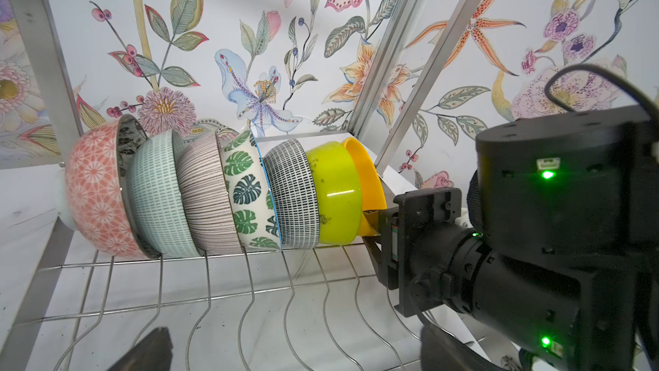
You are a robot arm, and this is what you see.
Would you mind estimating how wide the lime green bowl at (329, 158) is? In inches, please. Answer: I'd put it at 1.6in.
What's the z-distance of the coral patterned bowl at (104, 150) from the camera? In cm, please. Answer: It's about 17.3cm away.
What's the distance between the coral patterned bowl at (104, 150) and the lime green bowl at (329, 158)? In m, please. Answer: About 0.169m.
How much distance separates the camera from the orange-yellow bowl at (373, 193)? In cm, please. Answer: About 24.3cm.
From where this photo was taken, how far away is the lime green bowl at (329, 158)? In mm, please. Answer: 233mm or so.
